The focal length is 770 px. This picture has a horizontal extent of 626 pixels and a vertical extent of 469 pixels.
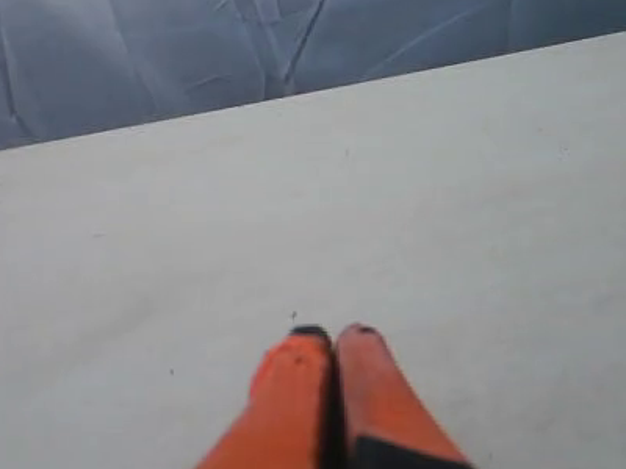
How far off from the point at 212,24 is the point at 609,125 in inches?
15.15

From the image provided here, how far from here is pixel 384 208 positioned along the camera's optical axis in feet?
1.884

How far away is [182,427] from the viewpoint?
0.469 m

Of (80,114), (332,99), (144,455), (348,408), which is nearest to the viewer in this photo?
(348,408)

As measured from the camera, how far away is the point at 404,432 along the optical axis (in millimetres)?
87

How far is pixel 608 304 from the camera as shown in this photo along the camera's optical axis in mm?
501

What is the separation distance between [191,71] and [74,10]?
12.8 centimetres

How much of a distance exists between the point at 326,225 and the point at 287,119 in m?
0.133

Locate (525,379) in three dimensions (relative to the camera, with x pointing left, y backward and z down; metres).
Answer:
(-0.127, -0.470, 0.086)

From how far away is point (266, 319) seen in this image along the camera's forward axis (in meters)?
0.516

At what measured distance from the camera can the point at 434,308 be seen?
1.672ft

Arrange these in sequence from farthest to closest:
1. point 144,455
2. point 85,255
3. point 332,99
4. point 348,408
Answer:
point 332,99 → point 85,255 → point 144,455 → point 348,408

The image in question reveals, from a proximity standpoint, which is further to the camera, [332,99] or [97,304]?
[332,99]

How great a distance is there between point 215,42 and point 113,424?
0.423 metres

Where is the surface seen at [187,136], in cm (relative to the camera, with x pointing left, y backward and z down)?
(10.7, -65.1, -8.3)

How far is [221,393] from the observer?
0.482 metres

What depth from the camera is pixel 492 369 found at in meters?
0.476

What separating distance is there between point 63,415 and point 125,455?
5.2cm

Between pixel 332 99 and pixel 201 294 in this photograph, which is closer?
pixel 201 294

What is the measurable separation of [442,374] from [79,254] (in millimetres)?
275

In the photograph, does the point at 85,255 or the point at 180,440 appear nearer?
the point at 180,440

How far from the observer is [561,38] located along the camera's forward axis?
2.743 feet

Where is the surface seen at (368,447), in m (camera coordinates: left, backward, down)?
(-0.006, -0.084, 0.023)
